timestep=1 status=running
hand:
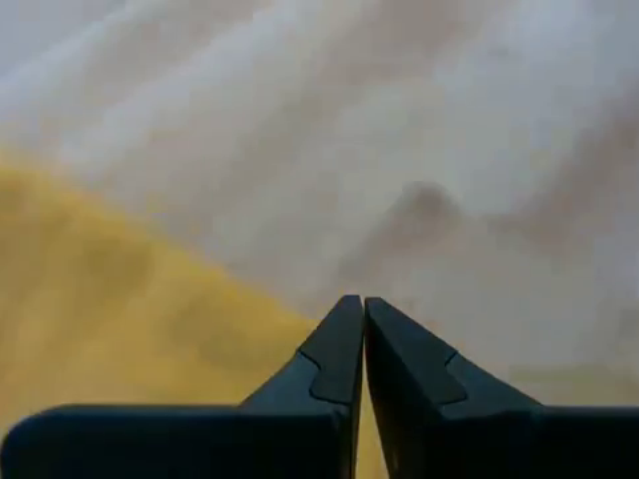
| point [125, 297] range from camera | 19.7 centimetres |
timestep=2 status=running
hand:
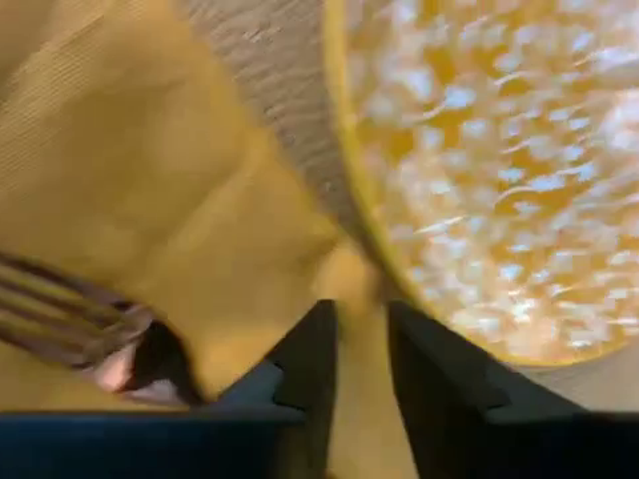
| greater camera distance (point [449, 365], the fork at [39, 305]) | the fork at [39, 305] |
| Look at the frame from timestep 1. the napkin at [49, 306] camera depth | 19.4 centimetres |
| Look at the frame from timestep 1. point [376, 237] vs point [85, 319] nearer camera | point [85, 319] |
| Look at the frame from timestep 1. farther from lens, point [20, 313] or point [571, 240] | point [571, 240] |
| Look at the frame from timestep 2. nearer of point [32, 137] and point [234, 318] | point [32, 137] |
